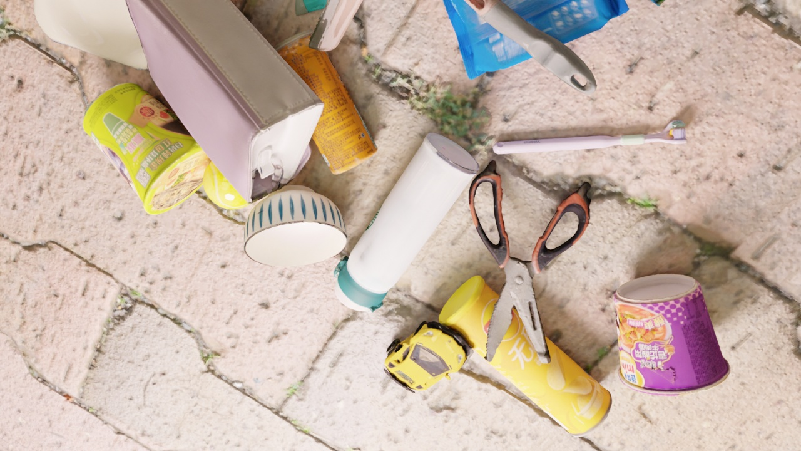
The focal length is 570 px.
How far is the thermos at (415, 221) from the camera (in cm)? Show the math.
Edges: (457, 145), (347, 307)
Physical size across the view ≈ 22.1 cm
Size in the image = √((457 - 347)² + (307 - 145)²) = 196 px
Distance = focal length × physical size / size in the image = 570 × 22.1 / 196 = 64.3 cm
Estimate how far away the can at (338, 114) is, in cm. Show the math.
Edges: (289, 38), (356, 166)
Physical size across the view ≈ 15.5 cm
Size in the image = √((356 - 289)² + (166 - 38)²) = 144 px
Distance = focal length × physical size / size in the image = 570 × 15.5 / 144 = 61.4 cm
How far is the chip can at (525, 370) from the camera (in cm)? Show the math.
Edges: (453, 293), (599, 424)
Physical size across the view ≈ 22.9 cm
Size in the image = √((599 - 453)² + (424 - 293)²) = 196 px
Distance = focal length × physical size / size in the image = 570 × 22.9 / 196 = 66.6 cm
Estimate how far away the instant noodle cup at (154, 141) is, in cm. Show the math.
Edges: (106, 90), (188, 197)
Physical size across the view ≈ 15.4 cm
Size in the image = √((188 - 106)² + (197 - 90)²) = 135 px
Distance = focal length × physical size / size in the image = 570 × 15.4 / 135 = 65.0 cm
